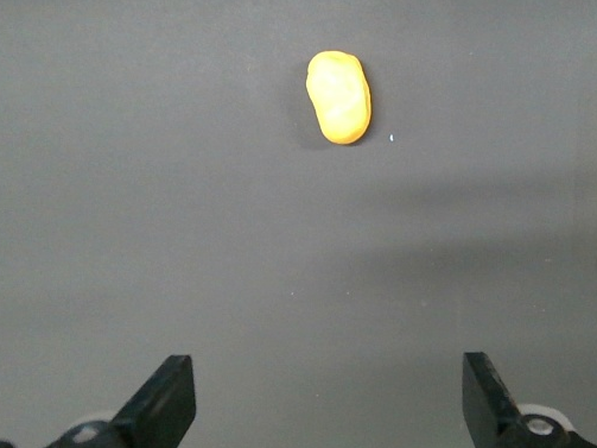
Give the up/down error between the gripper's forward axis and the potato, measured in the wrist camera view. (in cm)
Roughly 14.9 centimeters up.
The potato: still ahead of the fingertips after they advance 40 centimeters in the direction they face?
No
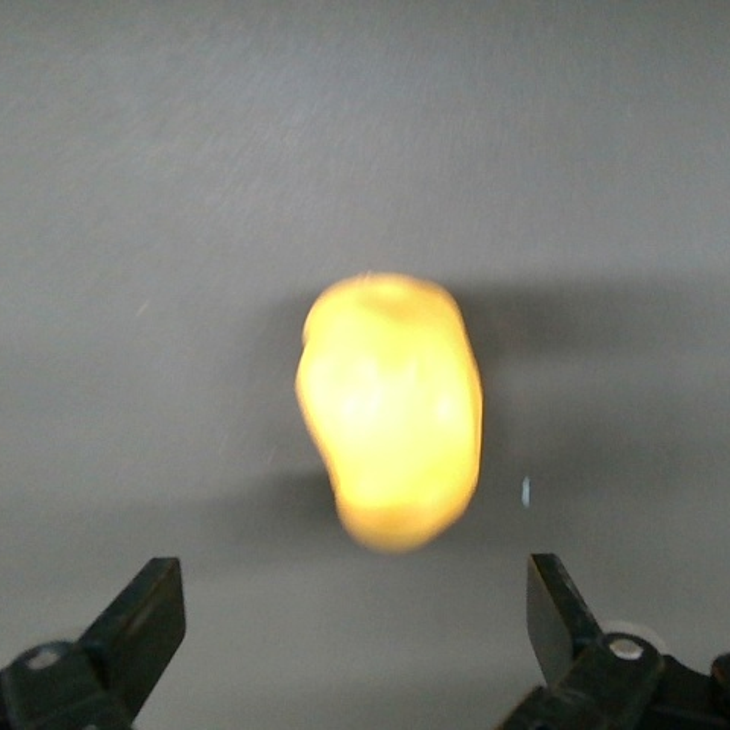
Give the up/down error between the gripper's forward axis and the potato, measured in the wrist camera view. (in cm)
Roughly 4.8 centimeters up.
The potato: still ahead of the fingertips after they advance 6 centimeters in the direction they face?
No
